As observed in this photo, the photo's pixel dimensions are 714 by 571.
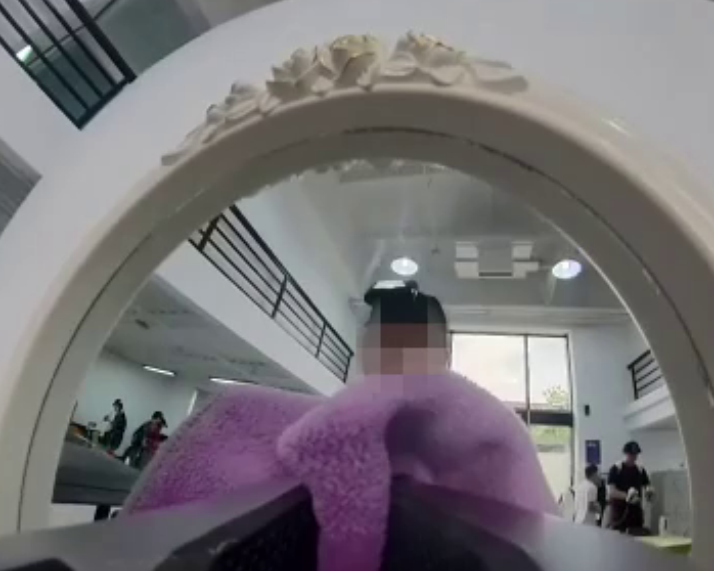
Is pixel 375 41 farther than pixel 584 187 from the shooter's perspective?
Yes

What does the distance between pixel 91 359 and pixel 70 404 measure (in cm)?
4.9

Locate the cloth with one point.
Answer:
[369, 443]

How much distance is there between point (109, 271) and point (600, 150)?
367mm

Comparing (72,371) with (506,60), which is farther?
(72,371)

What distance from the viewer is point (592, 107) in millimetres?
137

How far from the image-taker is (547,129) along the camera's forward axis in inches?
5.53

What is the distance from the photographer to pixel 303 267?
189.34 inches

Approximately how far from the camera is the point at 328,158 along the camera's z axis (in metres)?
0.27

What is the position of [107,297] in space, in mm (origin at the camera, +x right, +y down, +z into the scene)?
(-238, 6, 249)

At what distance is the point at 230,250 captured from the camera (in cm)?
340.3

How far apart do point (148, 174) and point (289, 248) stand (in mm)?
4322

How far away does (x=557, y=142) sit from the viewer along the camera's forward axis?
13.8cm

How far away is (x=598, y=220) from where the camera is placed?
135mm

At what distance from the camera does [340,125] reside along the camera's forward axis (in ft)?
0.79

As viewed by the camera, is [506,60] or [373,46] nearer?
[506,60]

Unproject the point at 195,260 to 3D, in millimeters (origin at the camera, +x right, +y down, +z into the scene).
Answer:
(-1592, -270, 2875)

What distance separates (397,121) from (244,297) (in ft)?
11.62
